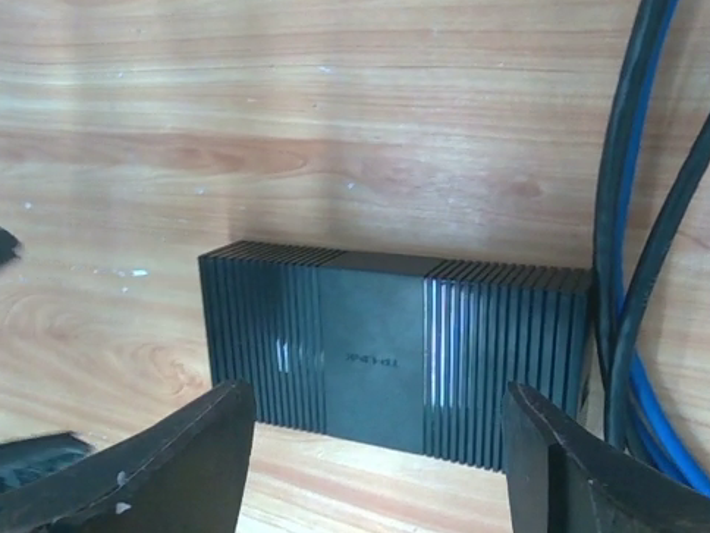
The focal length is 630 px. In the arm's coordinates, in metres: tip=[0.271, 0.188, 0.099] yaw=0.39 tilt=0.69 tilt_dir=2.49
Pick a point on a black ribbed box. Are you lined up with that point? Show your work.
Black ribbed box: at (380, 342)
Spot straight below the gripper: (448, 326)
Gap right in the image ≈ -0.023 m
Gap up in the image ≈ -0.009 m
Image right, in the arm's axes = (cos(yaw), sin(yaw)) = (cos(0.39), sin(0.39)) = (0.925, 0.380)
Image up, in the arm's axes = (-sin(yaw), cos(yaw)) = (-0.380, 0.925)
Move = gap right · image right + gap up · image up = -0.023 · (0.925, 0.380) + (-0.009) · (-0.380, 0.925) = (-0.018, -0.017) m
Target = tip + move = (0.271, 0.188) + (-0.018, -0.017) = (0.253, 0.171) m
Length of the move = √((-0.018)² + (-0.017)²) = 0.025 m
Lined up (within 0.02 m)? 0.025 ≥ 0.02, so no
